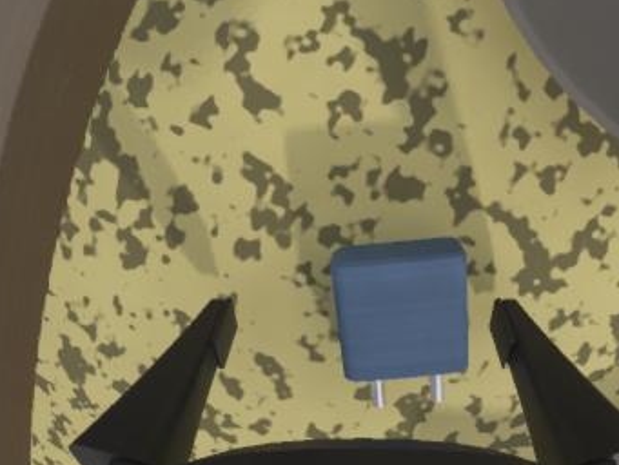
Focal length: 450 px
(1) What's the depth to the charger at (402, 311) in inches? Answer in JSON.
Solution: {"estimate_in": 4.8}
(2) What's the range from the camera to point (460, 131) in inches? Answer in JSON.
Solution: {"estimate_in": 4.9}
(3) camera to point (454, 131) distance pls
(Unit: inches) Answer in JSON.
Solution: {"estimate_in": 4.9}
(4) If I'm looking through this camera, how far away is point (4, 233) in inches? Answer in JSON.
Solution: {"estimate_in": 9.1}
